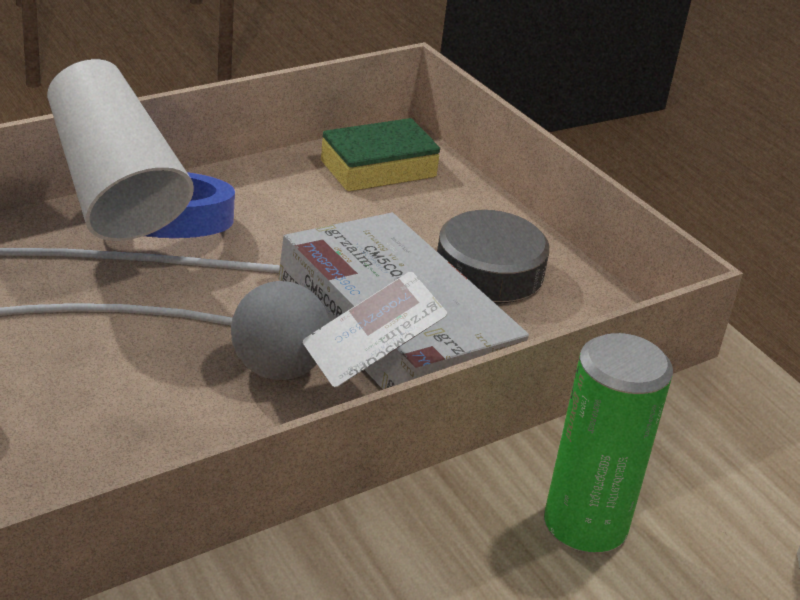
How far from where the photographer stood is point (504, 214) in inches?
42.26

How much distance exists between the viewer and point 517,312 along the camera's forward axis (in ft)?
3.37

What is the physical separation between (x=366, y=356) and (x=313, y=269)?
12.9 cm

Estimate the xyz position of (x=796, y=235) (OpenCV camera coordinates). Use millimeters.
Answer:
(735, -120, 2545)

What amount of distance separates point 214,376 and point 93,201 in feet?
0.47

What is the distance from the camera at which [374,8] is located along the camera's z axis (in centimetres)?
318.5

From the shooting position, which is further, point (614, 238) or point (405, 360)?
point (614, 238)

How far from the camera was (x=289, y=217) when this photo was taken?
3.618ft

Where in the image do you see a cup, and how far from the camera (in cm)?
(115,153), 93.3 cm

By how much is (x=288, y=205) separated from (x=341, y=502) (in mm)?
341

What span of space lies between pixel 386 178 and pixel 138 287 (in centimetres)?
25.1

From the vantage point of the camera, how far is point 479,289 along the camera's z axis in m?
1.02

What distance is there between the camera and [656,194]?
261.5cm

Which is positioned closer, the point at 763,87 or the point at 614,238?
the point at 614,238

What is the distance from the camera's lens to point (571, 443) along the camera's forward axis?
797 mm

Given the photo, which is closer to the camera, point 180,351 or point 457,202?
point 180,351

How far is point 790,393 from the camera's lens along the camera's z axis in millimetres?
987

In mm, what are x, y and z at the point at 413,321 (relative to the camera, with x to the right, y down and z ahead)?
(9, 14, 873)

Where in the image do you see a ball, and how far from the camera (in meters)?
(277, 329), 0.891 meters
